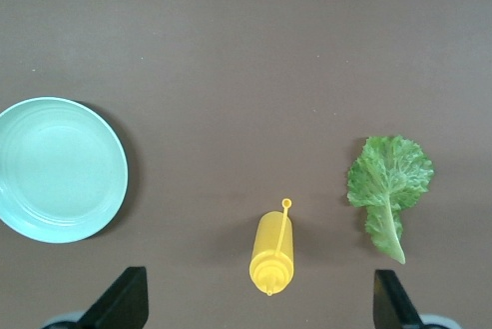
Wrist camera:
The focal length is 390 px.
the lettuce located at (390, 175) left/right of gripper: right
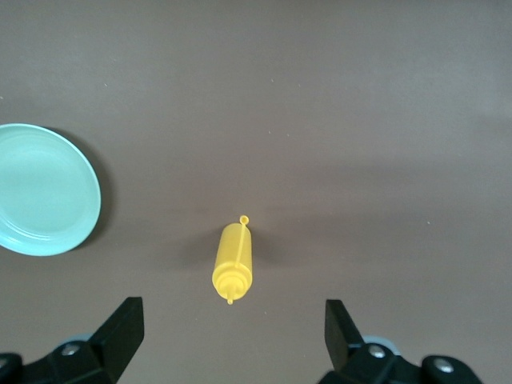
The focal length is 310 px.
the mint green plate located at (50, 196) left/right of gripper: left
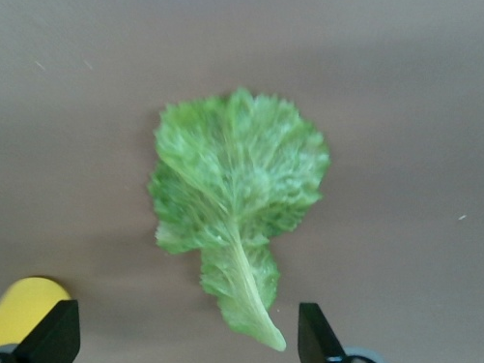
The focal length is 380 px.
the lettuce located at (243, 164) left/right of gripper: right
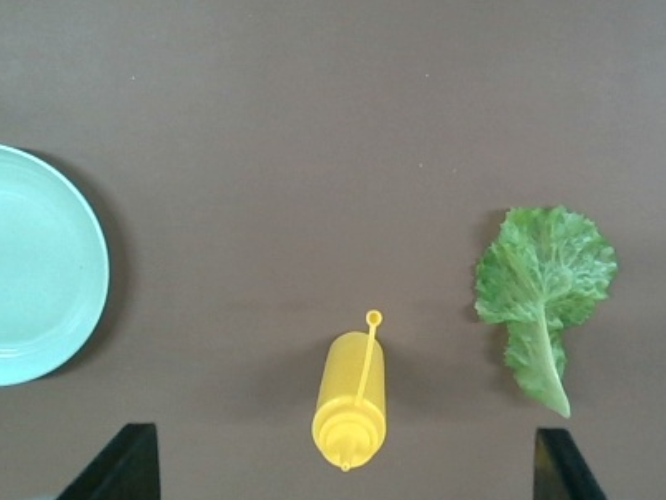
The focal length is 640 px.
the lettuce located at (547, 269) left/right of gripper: right
